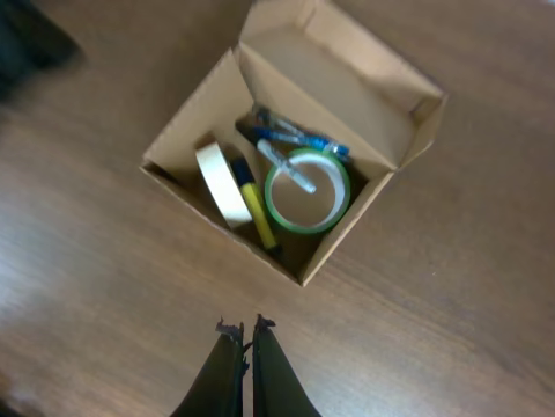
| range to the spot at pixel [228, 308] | 43.8 centimeters |
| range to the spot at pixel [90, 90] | 44.6 centimeters |
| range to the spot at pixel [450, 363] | 44.6 centimeters |
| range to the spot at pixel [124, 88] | 44.8 centimeters |
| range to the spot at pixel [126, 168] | 44.2 centimeters |
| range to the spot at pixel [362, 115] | 40.4 centimeters |
